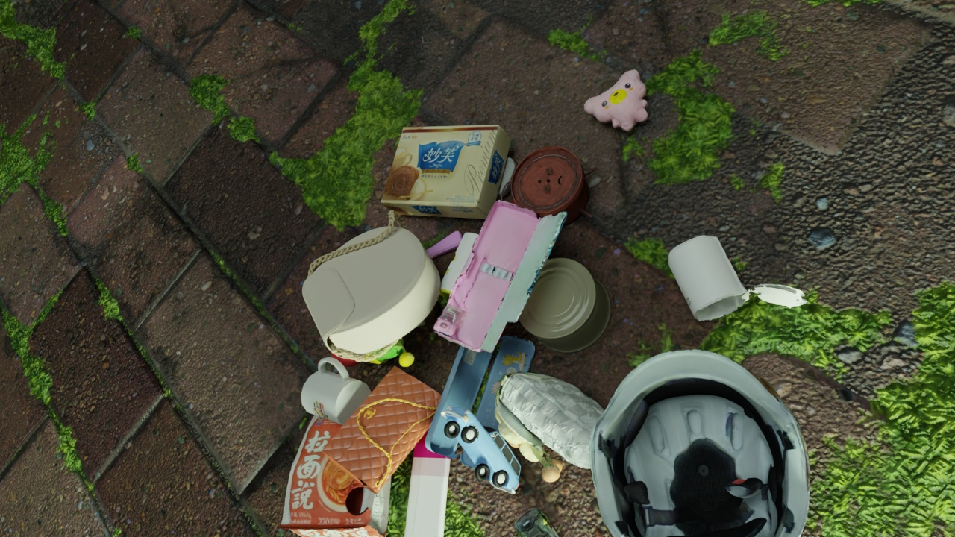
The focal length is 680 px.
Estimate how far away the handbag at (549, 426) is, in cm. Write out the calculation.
Edges: (495, 394), (593, 431)
Real span: about 14.3 cm
Apparent span = sqrt((593 - 495)^2 + (431 - 394)^2) = 105 px
Depth = focal length * real span / apparent span = 680 * 14.3 / 105 = 92.6 cm
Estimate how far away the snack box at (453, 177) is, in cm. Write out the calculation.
Edges: (388, 175), (510, 176)
Real span: about 21.2 cm
Apparent span = sqrt((510 - 388)^2 + (176 - 175)^2) = 122 px
Depth = focal length * real span / apparent span = 680 * 21.2 / 122 = 118.2 cm
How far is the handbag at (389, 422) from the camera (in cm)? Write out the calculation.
Edges: (422, 382), (348, 473)
Real span: about 18.0 cm
Apparent span = sqrt((422 - 348)^2 + (473 - 382)^2) = 117 px
Depth = focal length * real span / apparent span = 680 * 18.0 / 117 = 104.6 cm
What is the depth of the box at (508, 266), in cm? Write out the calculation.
Edges: (524, 209), (458, 345)
Real span: about 22.2 cm
Apparent span = sqrt((524 - 458)^2 + (345 - 209)^2) = 151 px
Depth = focal length * real span / apparent span = 680 * 22.2 / 151 = 100.0 cm
